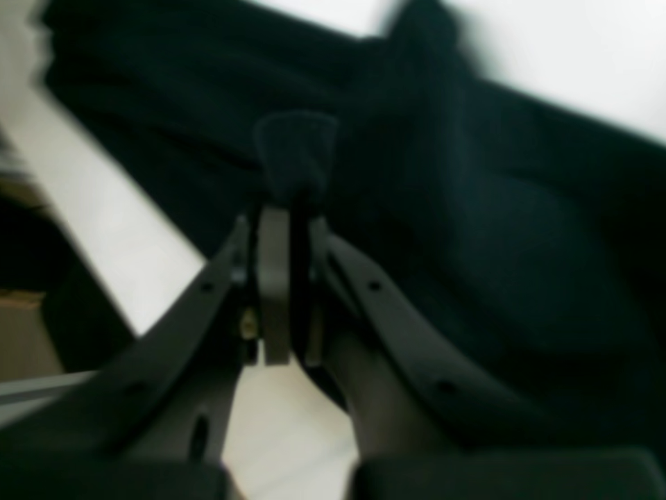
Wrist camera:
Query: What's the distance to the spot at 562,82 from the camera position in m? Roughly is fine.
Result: 0.19
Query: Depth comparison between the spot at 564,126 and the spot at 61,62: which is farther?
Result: spot at 61,62
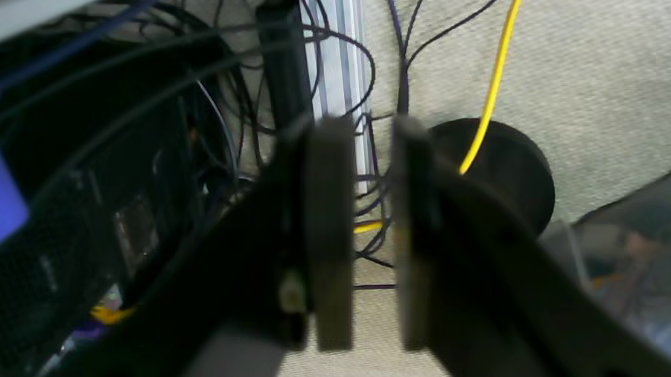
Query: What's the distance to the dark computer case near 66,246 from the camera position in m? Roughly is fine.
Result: 0.49
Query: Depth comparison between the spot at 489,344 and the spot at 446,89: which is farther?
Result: spot at 446,89
